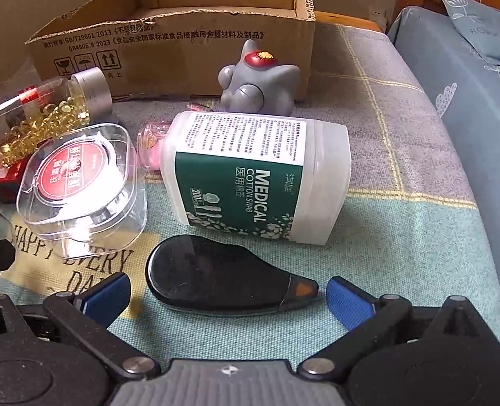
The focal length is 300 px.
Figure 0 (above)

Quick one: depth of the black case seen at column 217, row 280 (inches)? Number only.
5.6
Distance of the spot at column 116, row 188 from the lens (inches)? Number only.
5.7
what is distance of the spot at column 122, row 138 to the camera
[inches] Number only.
6.5
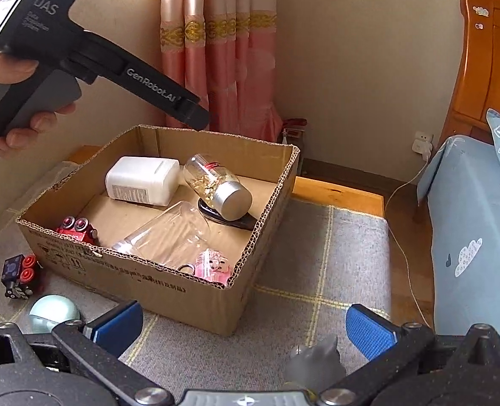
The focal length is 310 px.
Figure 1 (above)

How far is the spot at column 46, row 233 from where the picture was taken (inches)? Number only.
10.1
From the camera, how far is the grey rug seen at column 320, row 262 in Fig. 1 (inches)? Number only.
13.5
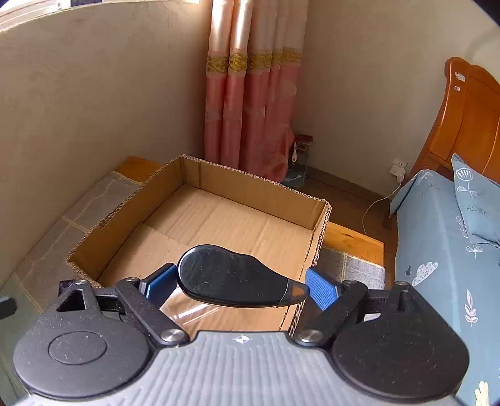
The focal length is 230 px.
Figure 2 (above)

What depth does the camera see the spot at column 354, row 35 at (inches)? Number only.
29.6
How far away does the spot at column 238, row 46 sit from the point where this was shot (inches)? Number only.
18.2
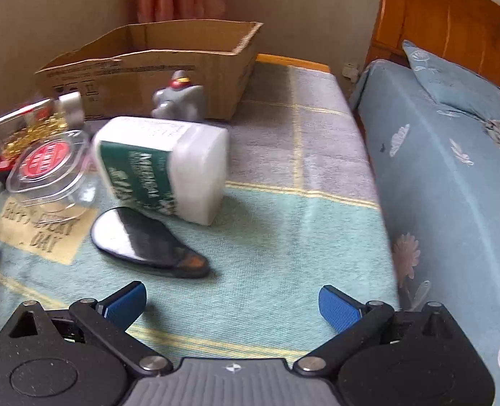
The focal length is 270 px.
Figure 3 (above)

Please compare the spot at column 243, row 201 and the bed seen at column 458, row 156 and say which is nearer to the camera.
spot at column 243, row 201
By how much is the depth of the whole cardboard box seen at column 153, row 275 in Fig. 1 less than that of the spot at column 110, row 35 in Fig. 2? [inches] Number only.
1.5
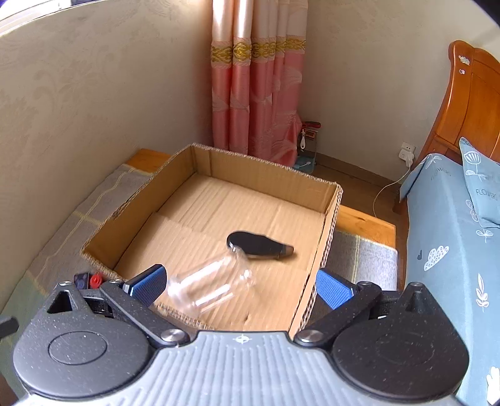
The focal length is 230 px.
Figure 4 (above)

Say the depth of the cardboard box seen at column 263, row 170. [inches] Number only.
13.7
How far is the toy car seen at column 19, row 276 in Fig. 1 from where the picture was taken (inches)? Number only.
10.9
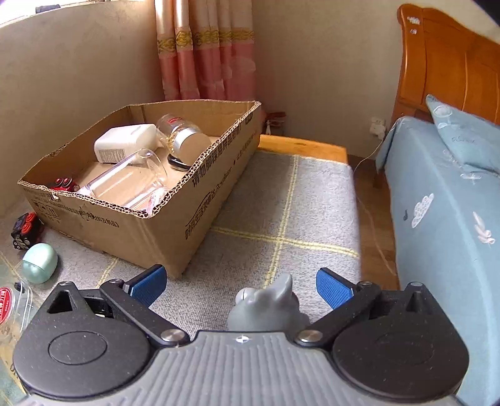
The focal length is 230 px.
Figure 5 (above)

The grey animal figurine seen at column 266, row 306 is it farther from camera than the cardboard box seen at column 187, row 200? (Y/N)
N.
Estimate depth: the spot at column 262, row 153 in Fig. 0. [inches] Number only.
4.9
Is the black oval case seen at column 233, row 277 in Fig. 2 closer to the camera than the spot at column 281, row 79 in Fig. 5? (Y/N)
Y.
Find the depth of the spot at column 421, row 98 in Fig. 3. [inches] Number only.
29.1
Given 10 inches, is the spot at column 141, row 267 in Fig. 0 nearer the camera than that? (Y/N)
Y.
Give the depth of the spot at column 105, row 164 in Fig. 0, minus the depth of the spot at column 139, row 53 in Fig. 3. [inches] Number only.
-2.4
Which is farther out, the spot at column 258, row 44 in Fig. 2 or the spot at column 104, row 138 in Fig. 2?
spot at column 258, row 44 in Fig. 2
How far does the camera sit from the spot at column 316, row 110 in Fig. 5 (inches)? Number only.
45.0
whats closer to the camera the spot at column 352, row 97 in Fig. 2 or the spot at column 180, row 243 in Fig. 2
spot at column 180, row 243 in Fig. 2
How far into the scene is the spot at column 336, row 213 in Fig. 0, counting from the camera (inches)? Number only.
5.1
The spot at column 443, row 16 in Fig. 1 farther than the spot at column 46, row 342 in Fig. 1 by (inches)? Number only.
32.6
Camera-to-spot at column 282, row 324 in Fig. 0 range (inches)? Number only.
5.6
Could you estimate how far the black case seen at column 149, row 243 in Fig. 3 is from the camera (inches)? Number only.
6.2
